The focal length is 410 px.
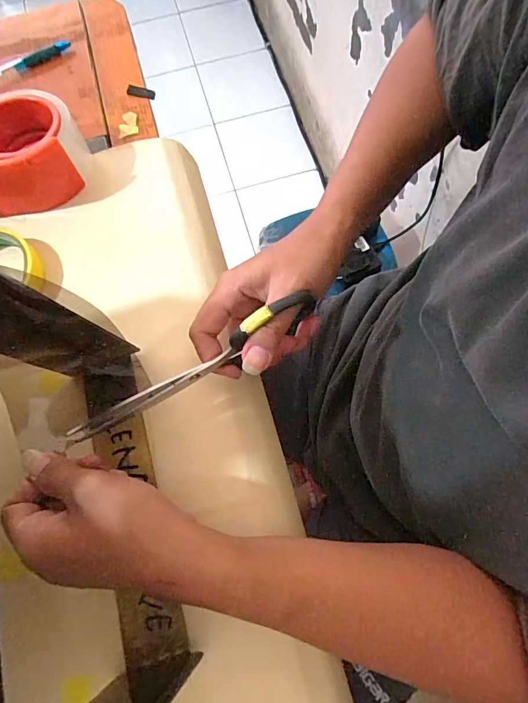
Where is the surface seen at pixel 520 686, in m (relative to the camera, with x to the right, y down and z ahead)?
(0.160, 0.209, 0.252)

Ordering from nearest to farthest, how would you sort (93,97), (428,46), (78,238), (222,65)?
(428,46) < (78,238) < (93,97) < (222,65)

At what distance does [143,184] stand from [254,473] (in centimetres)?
30.3

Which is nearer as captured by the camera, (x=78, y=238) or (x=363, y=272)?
(x=78, y=238)

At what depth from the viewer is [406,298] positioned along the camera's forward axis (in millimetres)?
383

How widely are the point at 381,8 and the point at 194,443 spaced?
0.847 m

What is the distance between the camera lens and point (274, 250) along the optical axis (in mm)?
317

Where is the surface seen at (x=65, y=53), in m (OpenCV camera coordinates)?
(-0.232, -0.350, 0.487)

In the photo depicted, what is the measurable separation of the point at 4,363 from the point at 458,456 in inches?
13.15

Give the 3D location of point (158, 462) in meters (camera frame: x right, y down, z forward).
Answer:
(-0.083, 0.088, 0.328)

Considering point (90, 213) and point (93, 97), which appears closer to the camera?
point (90, 213)

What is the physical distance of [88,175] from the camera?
41.7cm

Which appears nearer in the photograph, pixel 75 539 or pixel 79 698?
pixel 75 539

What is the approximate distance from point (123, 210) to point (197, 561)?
12.91 inches

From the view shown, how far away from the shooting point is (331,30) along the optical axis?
0.990 meters

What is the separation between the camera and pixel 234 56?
1.637 metres

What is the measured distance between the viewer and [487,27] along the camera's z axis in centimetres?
26.5

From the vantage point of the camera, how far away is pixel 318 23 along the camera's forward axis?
1051 millimetres

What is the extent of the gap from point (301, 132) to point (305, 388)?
126.3 centimetres

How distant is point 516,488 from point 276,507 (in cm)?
17.1

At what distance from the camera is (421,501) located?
34.1 centimetres

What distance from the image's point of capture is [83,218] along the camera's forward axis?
16.22 inches

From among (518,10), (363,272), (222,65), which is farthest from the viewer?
(222,65)
